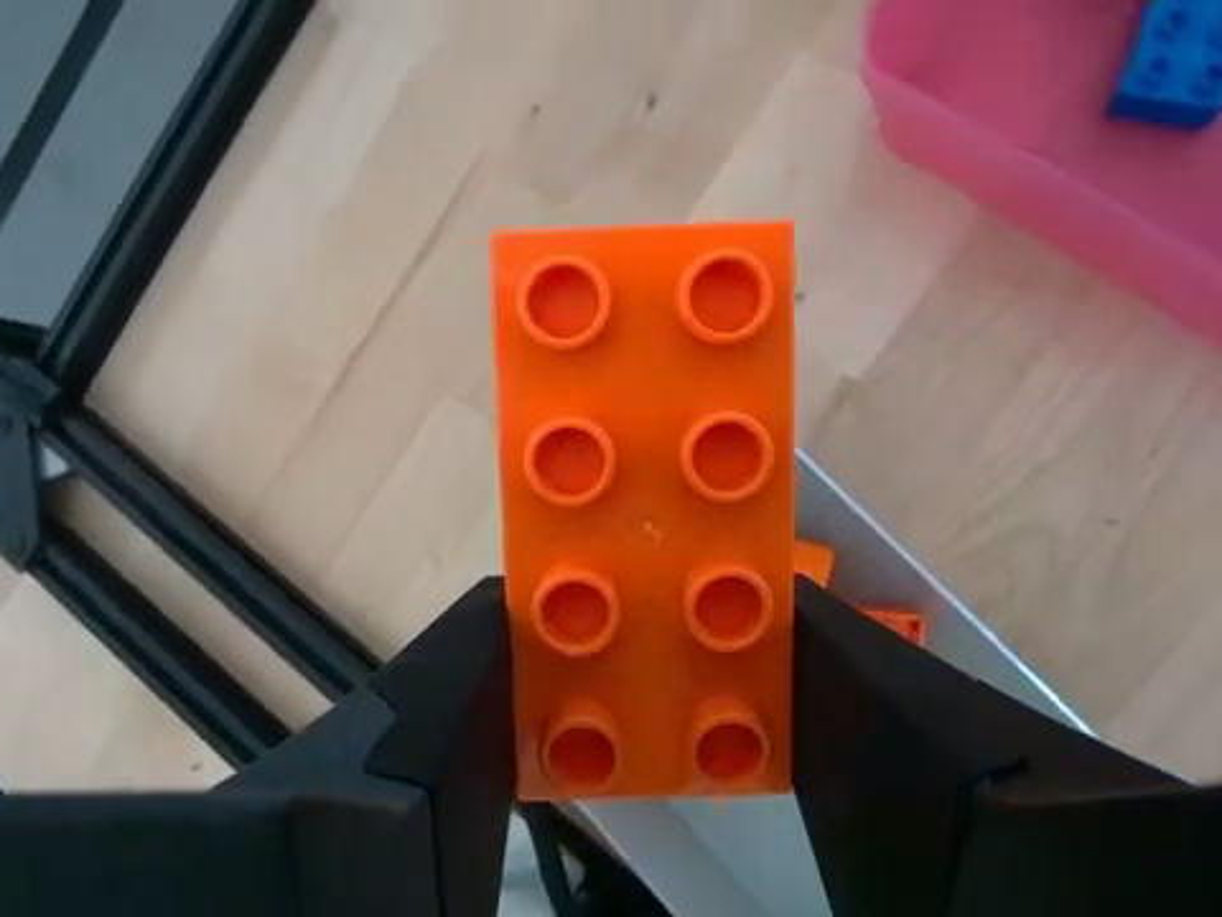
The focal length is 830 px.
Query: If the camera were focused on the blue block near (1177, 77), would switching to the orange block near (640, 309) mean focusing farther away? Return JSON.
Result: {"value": "no"}
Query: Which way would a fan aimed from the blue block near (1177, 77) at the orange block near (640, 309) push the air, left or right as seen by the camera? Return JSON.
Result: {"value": "left"}
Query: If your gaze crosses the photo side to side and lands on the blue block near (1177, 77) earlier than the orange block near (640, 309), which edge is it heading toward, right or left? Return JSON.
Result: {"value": "left"}
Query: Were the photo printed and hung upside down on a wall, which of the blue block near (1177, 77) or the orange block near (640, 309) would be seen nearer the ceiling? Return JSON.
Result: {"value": "the orange block"}
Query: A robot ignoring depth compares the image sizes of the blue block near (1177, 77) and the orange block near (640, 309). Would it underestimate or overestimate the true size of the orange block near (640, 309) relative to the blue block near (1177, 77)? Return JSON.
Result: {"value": "overestimate"}
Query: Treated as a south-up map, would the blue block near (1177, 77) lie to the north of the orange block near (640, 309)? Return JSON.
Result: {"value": "no"}
